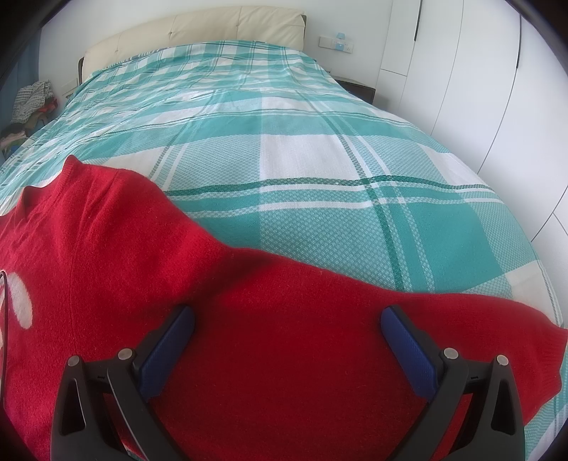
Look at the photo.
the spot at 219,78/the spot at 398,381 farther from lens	spot at 219,78
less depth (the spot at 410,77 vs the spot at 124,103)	spot at 124,103
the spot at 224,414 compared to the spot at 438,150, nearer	spot at 224,414
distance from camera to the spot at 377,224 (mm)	124
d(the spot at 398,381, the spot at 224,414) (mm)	72
